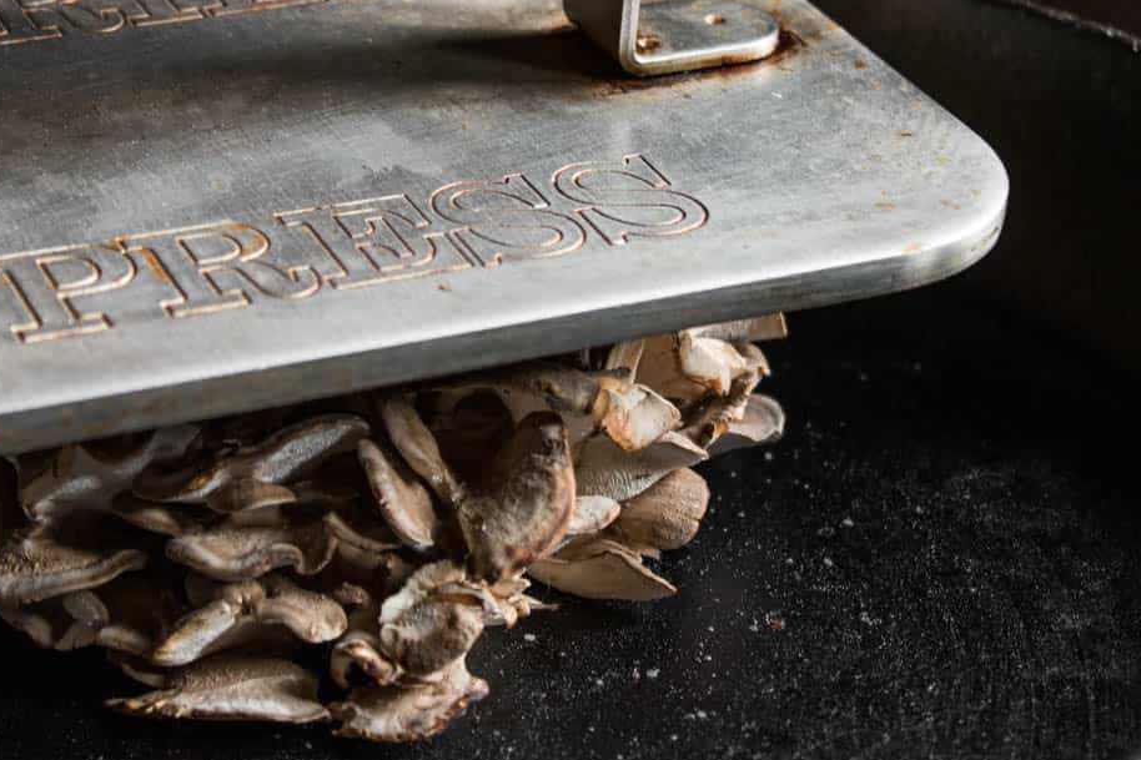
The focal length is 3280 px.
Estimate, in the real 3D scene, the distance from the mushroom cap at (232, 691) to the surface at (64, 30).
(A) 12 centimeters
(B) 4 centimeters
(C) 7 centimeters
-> A
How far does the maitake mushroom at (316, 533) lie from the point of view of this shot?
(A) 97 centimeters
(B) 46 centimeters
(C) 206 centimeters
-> B
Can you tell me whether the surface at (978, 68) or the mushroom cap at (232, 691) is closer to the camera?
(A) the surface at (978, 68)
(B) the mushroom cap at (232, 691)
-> B
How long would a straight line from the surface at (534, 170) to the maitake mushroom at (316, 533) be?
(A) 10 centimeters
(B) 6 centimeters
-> B
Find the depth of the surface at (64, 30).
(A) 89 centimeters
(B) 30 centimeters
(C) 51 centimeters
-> C
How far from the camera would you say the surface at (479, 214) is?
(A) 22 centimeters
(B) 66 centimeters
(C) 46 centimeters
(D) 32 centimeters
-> C
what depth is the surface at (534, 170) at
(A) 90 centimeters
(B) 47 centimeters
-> B
